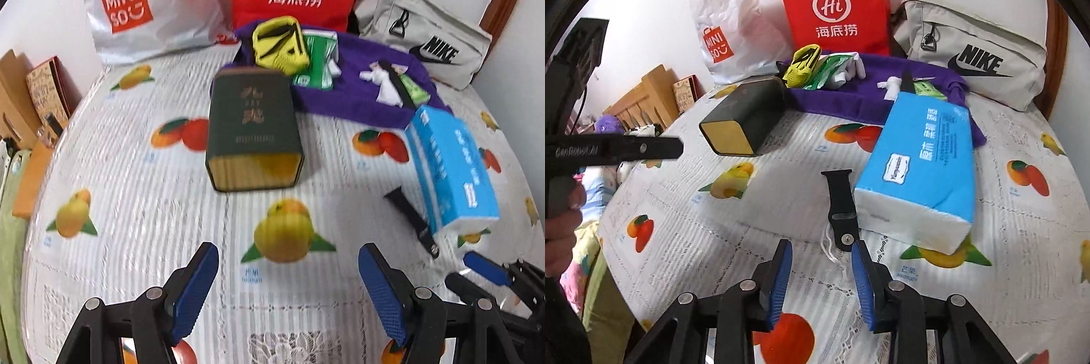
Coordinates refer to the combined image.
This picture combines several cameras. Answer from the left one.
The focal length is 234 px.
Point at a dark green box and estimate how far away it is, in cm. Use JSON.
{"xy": [250, 126], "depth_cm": 18.7}
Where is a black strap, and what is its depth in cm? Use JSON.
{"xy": [412, 217], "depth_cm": 23.1}
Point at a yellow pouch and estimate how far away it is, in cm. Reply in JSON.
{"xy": [279, 41], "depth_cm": 28.1}
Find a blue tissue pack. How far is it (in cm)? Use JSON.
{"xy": [450, 164], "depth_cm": 20.9}
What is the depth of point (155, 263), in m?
0.18
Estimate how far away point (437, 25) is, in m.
0.32
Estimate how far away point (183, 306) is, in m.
0.07
